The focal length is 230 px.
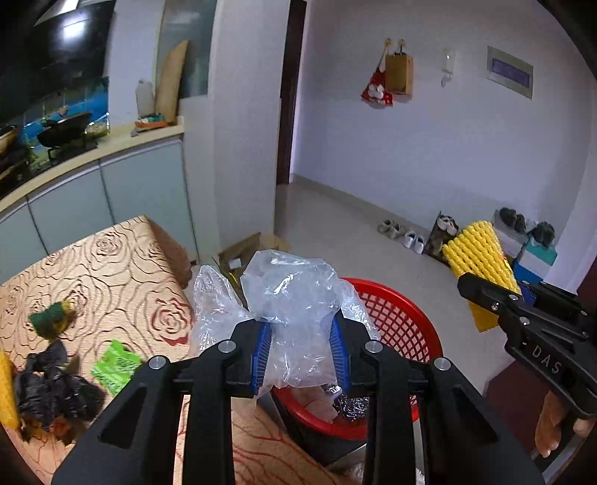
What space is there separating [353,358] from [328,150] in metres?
2.167

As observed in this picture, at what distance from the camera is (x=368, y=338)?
0.084m

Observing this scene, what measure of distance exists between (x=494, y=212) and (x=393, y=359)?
183.6 cm

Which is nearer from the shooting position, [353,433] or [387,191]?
[353,433]

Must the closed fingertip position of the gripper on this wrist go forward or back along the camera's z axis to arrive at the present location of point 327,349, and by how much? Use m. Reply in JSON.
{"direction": "back", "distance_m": 0.024}

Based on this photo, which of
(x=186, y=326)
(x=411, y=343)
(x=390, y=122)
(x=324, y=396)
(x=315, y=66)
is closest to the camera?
(x=186, y=326)

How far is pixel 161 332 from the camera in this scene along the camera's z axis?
202 mm

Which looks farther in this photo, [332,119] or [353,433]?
[332,119]

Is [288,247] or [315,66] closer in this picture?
[288,247]

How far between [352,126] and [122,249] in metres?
1.924

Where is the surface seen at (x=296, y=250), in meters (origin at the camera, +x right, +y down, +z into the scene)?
(-0.008, 0.017, 1.453)

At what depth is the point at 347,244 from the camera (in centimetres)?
155.7

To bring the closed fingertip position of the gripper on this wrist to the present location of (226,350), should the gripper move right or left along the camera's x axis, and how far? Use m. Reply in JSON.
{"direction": "left", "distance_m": 0.025}

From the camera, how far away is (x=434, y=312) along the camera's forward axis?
1.103 m

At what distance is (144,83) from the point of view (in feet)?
2.752

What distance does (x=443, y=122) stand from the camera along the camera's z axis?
122.5cm

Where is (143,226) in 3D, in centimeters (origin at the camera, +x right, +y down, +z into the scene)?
(-28.4, -4.0, 35.4)

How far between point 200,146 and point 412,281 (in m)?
1.348

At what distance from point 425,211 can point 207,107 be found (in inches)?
65.81

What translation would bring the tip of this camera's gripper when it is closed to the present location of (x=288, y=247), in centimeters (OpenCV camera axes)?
(-4.7, -3.9, 96.2)

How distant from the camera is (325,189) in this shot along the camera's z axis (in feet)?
7.199

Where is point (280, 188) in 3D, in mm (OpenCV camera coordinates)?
(-178, -595, 2250)

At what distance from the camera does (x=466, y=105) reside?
1.036 metres

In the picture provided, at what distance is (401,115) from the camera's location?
1414 mm

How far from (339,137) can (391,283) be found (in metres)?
1.341

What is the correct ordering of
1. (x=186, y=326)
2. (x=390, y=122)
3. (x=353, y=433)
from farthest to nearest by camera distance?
(x=390, y=122) → (x=186, y=326) → (x=353, y=433)

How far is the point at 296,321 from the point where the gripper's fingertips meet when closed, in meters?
0.027
